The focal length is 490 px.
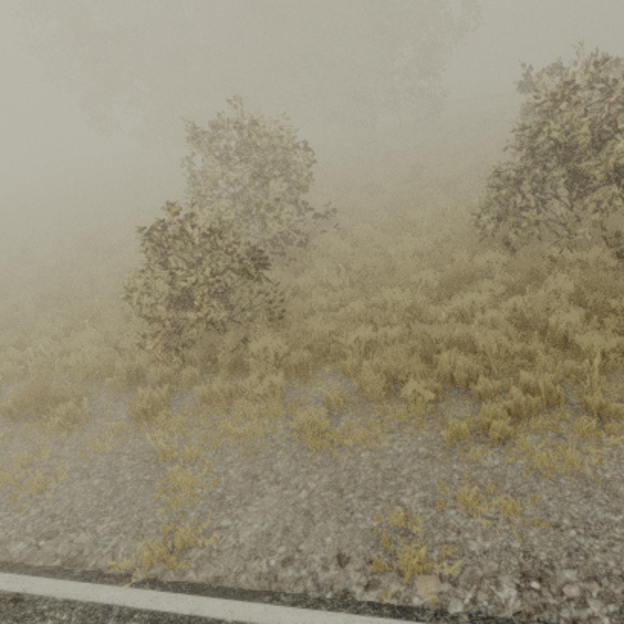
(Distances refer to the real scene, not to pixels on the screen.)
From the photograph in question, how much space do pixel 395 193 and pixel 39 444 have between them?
40.5ft

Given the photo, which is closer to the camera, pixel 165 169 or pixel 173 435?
pixel 173 435

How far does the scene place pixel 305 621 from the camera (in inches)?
146

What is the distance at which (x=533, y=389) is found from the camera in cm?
568

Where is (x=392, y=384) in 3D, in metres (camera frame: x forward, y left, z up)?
(6.48, -1.08, -0.96)

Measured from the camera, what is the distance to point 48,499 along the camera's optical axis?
5807 millimetres

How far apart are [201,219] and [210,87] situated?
29.9 meters

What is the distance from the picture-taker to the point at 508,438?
17.0 ft

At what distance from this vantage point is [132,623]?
13.1ft

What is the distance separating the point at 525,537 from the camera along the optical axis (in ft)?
13.6

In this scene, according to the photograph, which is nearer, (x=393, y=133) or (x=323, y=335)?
(x=323, y=335)

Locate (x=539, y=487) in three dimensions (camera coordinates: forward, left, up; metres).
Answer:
(4.57, -2.15, -1.65)

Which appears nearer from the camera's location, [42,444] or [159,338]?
[42,444]

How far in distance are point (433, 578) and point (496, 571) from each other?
505mm

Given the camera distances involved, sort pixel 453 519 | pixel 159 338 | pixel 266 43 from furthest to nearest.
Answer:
pixel 266 43 → pixel 159 338 → pixel 453 519

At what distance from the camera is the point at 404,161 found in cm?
2066

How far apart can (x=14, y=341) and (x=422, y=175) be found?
45.9 feet

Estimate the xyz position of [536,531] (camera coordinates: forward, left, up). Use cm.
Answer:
(416, -193, -188)

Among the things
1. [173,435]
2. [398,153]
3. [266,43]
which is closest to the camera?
[173,435]

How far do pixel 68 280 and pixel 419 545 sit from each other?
11734 mm

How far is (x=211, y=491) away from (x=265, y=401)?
148 centimetres

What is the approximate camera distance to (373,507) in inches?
187

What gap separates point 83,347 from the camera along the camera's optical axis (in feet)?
28.5
